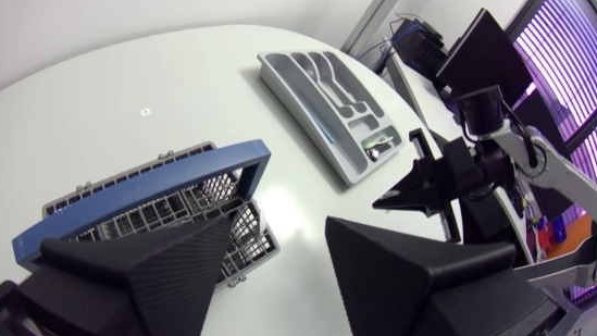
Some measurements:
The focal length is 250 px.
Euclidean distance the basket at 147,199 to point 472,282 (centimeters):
14.8
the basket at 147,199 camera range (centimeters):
12.0
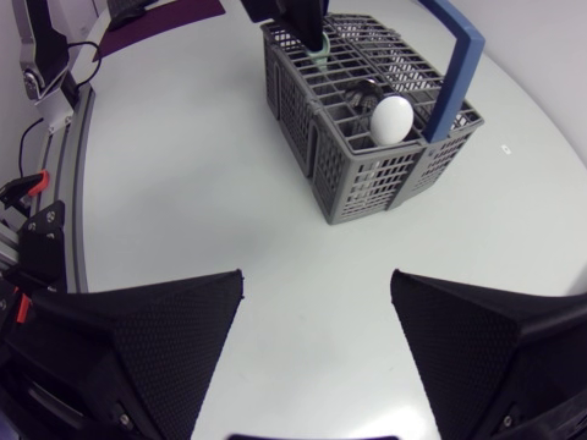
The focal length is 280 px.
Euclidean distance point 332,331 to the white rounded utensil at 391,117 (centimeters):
18.8
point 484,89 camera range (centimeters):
41.0
